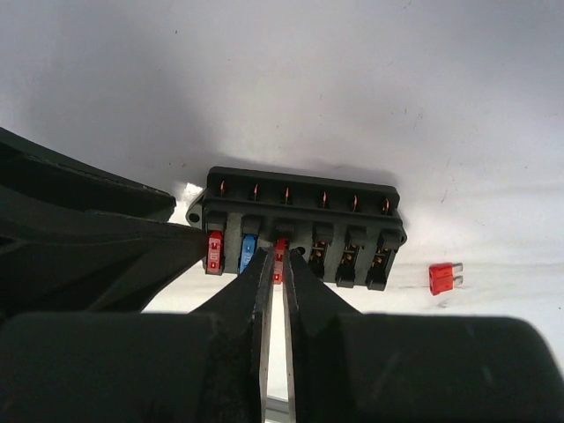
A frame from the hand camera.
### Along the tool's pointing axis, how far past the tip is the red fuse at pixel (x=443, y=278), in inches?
Roughly 0.6 in ahead of the tips.

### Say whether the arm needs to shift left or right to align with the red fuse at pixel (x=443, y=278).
Confirmed: right.

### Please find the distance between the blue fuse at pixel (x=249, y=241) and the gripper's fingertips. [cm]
The gap is 1.2 cm.

